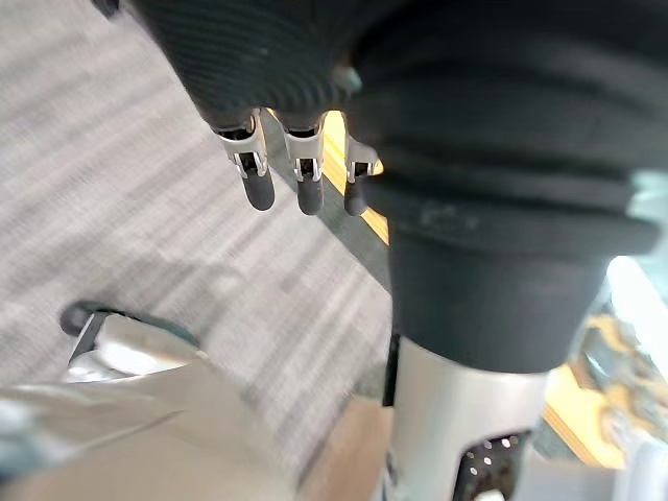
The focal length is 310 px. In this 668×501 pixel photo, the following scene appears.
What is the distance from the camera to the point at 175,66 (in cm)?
7.6

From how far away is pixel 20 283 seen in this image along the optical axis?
0.434 meters

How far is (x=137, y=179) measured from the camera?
530mm

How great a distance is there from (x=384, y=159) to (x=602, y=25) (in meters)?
0.035

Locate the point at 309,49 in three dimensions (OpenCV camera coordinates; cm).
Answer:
(-0.6, -4.2, 6.2)

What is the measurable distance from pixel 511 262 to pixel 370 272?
67.4 centimetres

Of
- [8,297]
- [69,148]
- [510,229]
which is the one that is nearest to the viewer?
[510,229]

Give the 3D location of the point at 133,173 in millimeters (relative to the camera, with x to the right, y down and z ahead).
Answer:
(-349, -144, 529)

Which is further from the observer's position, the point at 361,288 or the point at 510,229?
the point at 361,288

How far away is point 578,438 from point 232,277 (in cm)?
80.9

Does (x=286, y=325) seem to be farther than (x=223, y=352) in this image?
Yes

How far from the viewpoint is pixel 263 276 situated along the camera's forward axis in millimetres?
599

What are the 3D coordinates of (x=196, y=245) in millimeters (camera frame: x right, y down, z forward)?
(-254, -25, 553)

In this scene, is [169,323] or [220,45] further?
[169,323]

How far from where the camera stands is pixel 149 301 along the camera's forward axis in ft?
1.646

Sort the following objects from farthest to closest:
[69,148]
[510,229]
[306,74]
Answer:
1. [69,148]
2. [306,74]
3. [510,229]

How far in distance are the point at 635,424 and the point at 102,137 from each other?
125.4cm

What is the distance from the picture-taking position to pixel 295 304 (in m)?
0.618

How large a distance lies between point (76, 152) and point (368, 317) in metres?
0.596

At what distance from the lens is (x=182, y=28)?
2.41 inches

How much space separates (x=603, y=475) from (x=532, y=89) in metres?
0.331

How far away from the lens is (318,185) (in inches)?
7.23

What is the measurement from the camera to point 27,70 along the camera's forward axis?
48.3cm
